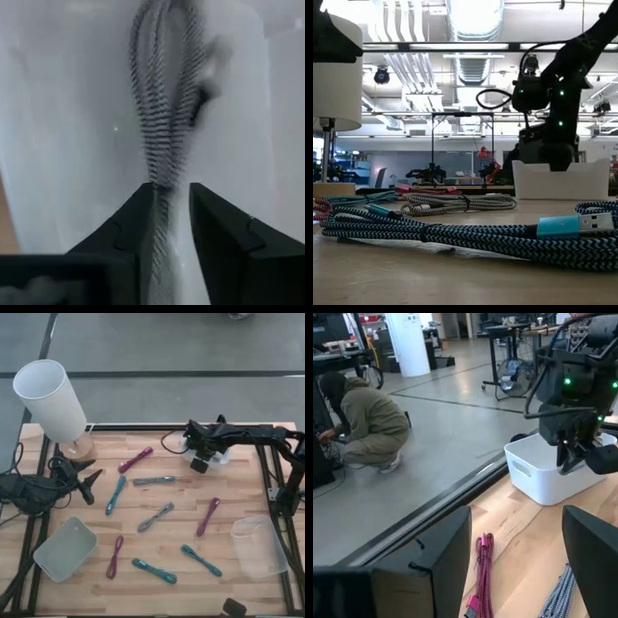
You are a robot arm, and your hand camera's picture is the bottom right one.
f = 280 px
Q: Tell the distance of the fingers tips to the white bin at [544, 474]. [cm]
A: About 36 centimetres
